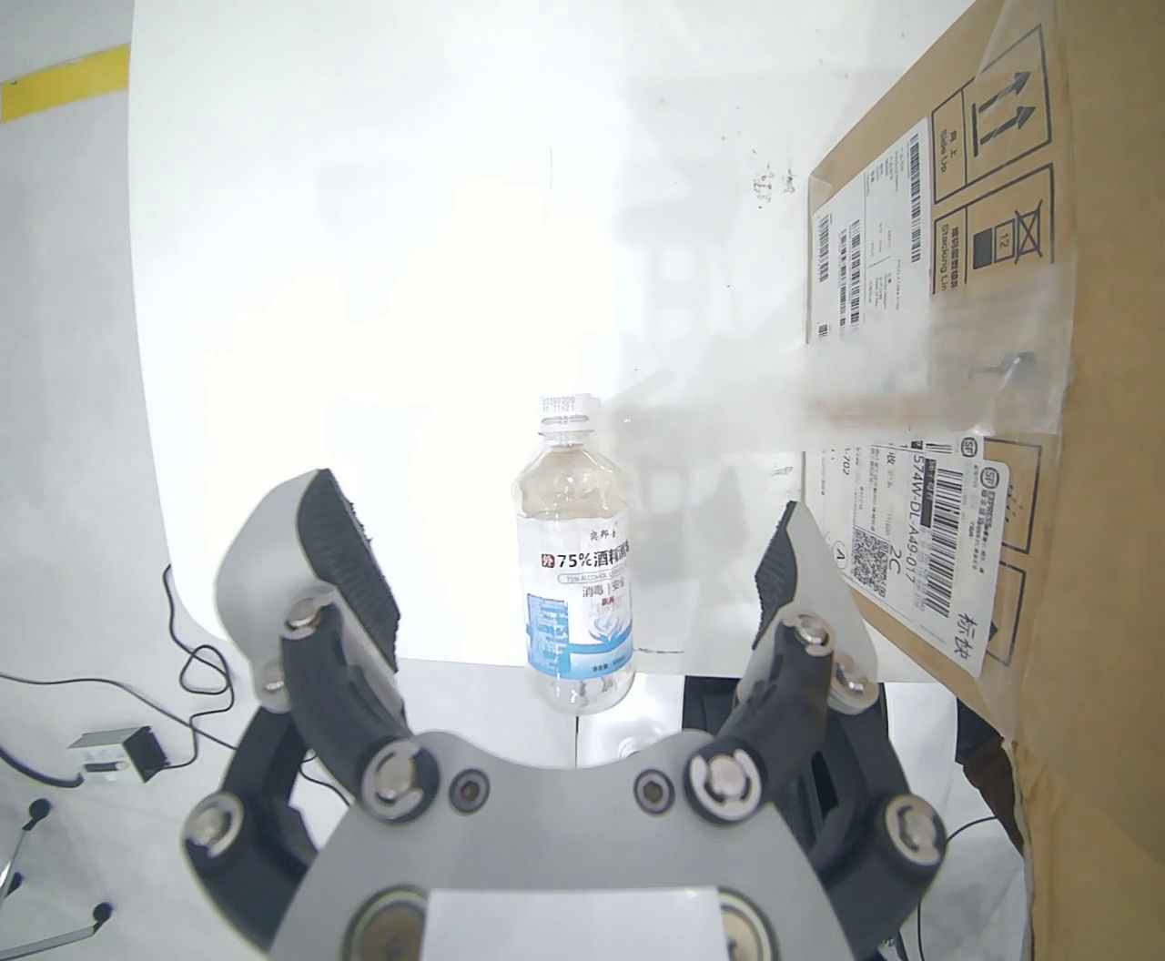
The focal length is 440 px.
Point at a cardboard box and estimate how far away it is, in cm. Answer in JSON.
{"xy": [1008, 195], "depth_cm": 11.9}
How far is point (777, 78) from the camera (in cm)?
22.9
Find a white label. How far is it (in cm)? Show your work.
Position in the image: (576, 585)
Endpoints: (523, 597), (629, 594)
Apparent span = √((629 − 523)² + (597 − 594)²) = 106 px
Real span ≈ 5.5 cm
Depth = focal length × real span / apparent span = 440 × 5.5 / 106 = 22.8 cm
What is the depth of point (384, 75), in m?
0.237
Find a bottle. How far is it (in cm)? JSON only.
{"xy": [572, 495], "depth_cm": 21.4}
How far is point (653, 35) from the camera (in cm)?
22.7
